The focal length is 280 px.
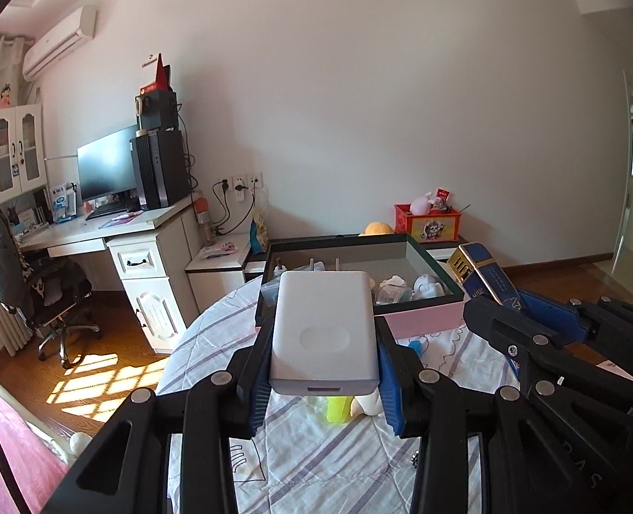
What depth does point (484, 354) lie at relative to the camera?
296 mm

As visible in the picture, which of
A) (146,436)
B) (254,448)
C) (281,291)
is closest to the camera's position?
(146,436)

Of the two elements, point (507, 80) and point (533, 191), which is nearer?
point (507, 80)

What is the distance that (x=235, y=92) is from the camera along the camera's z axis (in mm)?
1253

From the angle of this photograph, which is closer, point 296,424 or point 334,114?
point 296,424

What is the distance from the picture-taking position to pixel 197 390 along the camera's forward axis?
6.9cm

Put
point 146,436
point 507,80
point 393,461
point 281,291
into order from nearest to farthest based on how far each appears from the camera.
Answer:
1. point 146,436
2. point 281,291
3. point 393,461
4. point 507,80

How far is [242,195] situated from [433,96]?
1.221 metres

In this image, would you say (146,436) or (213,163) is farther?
(213,163)

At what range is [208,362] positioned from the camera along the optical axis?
1.071 ft

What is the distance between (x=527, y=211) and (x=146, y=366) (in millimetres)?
2597

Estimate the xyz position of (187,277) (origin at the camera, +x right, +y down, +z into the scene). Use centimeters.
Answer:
(-62.9, 9.9, 125.4)

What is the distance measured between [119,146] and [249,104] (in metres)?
0.784

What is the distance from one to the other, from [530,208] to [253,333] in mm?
2037

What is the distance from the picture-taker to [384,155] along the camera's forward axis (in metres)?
1.412

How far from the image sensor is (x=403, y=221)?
1.399 meters

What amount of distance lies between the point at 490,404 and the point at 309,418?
0.761 feet

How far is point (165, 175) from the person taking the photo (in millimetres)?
1123

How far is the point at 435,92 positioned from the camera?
1262 mm

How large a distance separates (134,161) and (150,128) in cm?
17.7

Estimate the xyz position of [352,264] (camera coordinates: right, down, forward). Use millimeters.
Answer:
(72, 16, 554)

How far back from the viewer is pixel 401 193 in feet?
4.912

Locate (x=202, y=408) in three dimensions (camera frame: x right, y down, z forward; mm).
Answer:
(-30, 41, 62)
